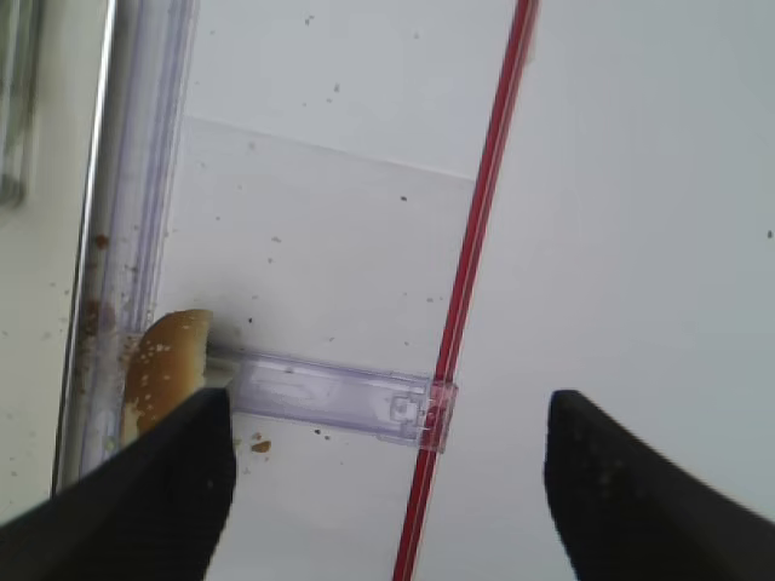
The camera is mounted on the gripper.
<question>Lateral shift needed to align the end effector with the red strip seen at (460, 300), in centimeters?</question>
<answer>right: 3.9</answer>
<question>Suppose you drive the end effector forward by 40 centimetres. Would you still come up short of the red strip seen at (460, 300)? True or false?</question>
<answer>False.</answer>
